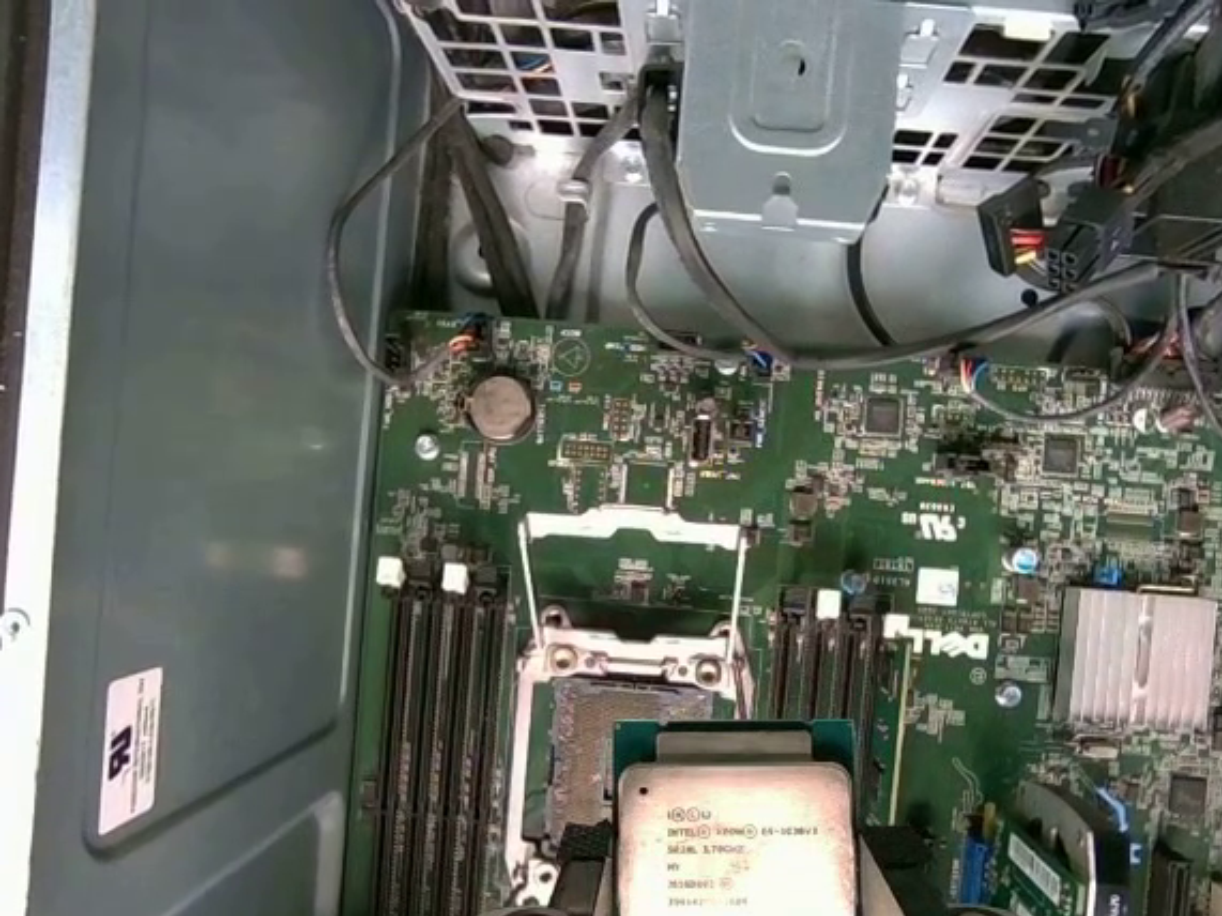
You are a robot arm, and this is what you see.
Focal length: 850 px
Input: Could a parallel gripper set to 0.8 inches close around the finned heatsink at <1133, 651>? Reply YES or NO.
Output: NO
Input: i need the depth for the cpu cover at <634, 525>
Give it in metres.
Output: 0.274 metres
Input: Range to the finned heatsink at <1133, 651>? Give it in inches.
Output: 10.3 inches
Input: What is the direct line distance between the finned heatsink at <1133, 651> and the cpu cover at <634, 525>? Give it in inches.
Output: 6.4 inches
